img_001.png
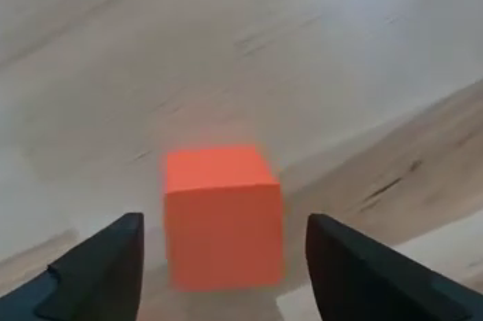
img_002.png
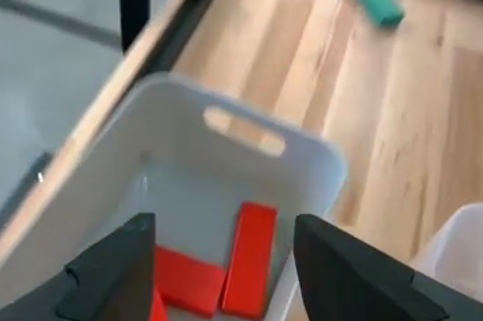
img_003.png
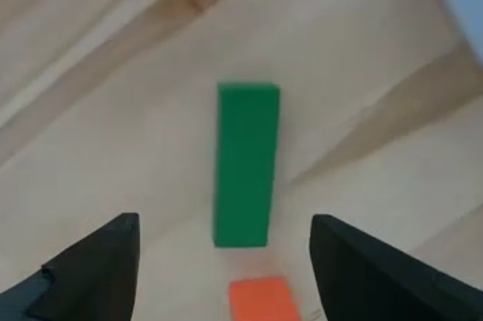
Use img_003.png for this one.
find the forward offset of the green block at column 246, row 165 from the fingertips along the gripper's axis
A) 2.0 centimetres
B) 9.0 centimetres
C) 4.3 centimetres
B

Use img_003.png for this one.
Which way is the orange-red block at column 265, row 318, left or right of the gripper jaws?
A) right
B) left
A

